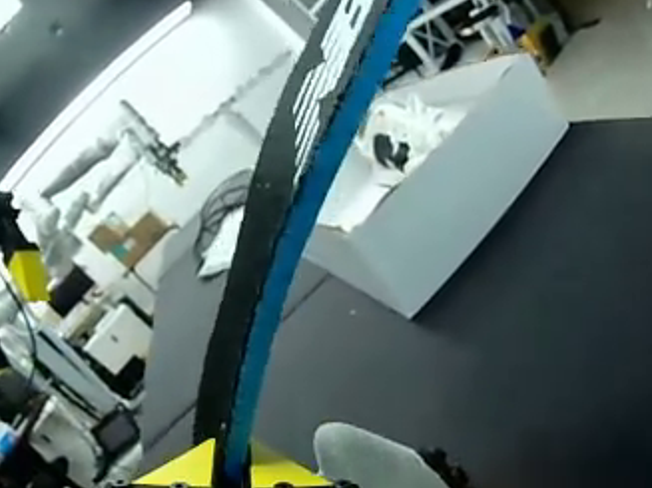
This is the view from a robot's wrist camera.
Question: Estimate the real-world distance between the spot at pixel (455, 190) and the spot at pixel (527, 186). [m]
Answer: ~0.1 metres.

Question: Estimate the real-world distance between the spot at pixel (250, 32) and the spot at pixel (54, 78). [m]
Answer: ~2.3 metres.

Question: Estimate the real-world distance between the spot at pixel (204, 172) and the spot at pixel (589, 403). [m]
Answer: ~4.3 metres.

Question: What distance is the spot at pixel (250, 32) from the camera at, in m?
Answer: ~4.6 metres.

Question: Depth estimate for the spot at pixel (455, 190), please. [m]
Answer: ~0.4 metres.

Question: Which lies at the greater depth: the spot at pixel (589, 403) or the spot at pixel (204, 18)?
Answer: The spot at pixel (204, 18).

